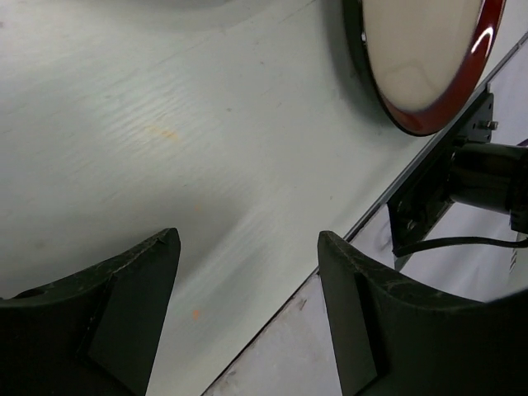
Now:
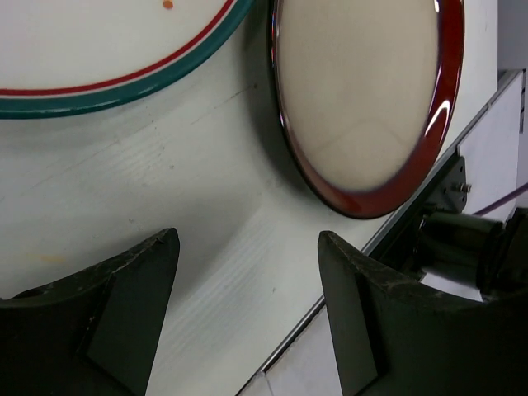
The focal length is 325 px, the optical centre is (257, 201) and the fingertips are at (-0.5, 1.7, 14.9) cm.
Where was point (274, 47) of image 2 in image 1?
out of view
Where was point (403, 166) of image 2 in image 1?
[444, 91]
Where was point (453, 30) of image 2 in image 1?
out of view
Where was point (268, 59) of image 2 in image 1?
out of view
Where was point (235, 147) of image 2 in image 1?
[310, 52]
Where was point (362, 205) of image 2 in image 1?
[416, 121]
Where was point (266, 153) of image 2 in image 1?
[333, 63]
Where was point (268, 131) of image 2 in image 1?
[336, 42]
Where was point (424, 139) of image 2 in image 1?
[470, 56]
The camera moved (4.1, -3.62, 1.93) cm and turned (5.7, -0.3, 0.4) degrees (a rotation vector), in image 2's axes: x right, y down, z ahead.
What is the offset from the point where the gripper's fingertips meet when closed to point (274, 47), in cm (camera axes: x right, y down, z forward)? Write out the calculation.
Match in image 1: out of view, so can't triangulate
Depth by eye ≈ 13.9 cm
Right of the camera = (x - centre x) * depth / focal length = (274 - 257) * 13.9 / 325 = 0.7 cm
Down from the camera = (y - centre y) * depth / focal length = (47 - 201) * 13.9 / 325 = -6.6 cm
From the fingertips = (right, down, depth) - fingertips = (0.7, -6.6, 13.9) - (-0.5, 1.7, 14.9) = (1.2, -8.3, -1.0) cm
Between the fingers? no
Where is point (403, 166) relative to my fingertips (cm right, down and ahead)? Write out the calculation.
Match in image 1: (444, 91)
Lens distortion: small
With the camera's turn undone = (444, 91) rotated by (-5.7, 0.3, -0.4) degrees = (440, 124)
Parallax in y = 124 - 166 = -42 px
Pixels from centre = 124 - 201 = -77 px
Depth = (focal length * move down - pixels from centre * move ahead) / parallax = (325 * (-3.62) - (-77) * 1.93) / (-42) = (-1176.5 - (-148.61)) / (-42) = -1027.89 / (-42) = 24.5 cm
Right of the camera = (x - centre x) * depth / focal length = (403 - 257) * 24.5 / 325 = 11.0 cm
Down from the camera = (y - centre y) * depth / focal length = (166 - 201) * 24.5 / 325 = -2.6 cm
From the fingertips = (right, down, depth) - fingertips = (11.0, -2.6, 24.5) - (-0.5, 1.7, 14.9) = (11.5, -4.3, 9.6) cm
Between the fingers? no
